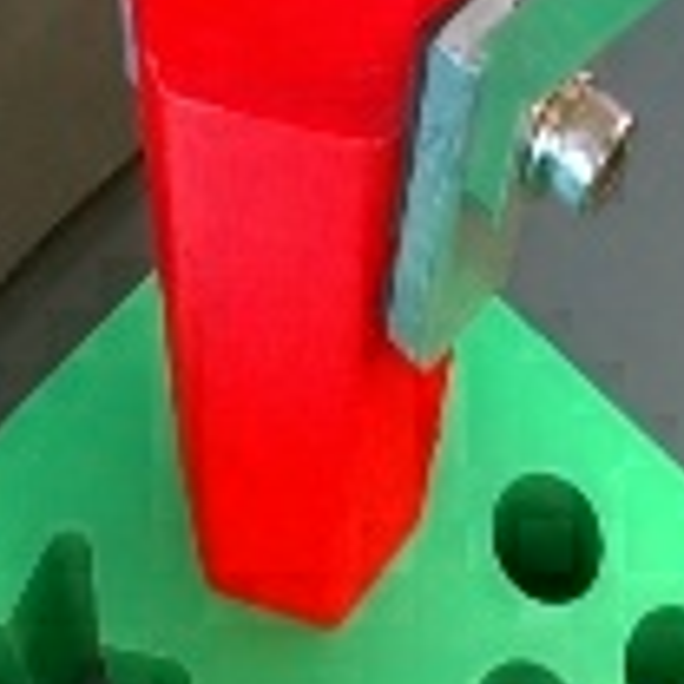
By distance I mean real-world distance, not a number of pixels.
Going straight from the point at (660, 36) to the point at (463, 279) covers 248 millimeters.
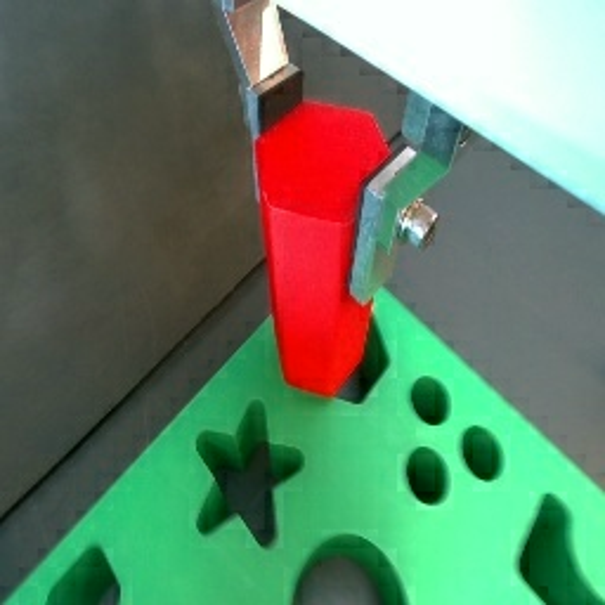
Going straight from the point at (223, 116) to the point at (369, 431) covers 197 millimeters.
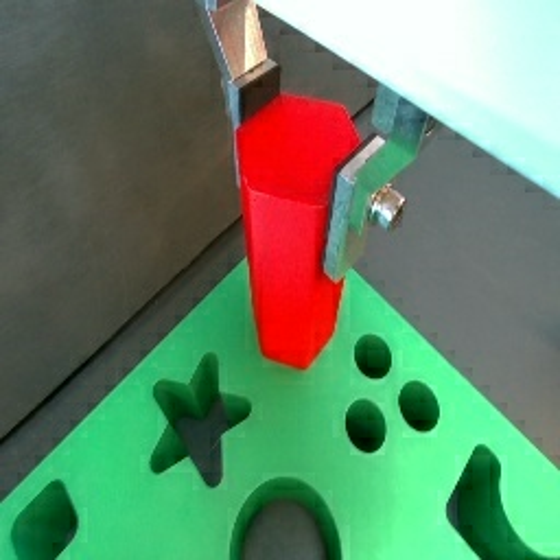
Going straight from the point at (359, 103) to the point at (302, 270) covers 300 millimeters.
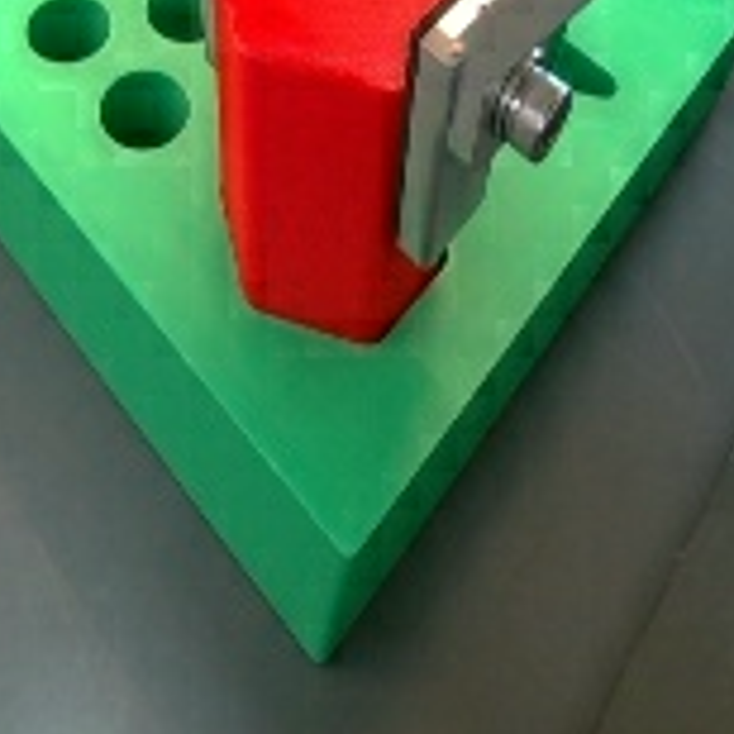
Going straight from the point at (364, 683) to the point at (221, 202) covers 90 millimeters.
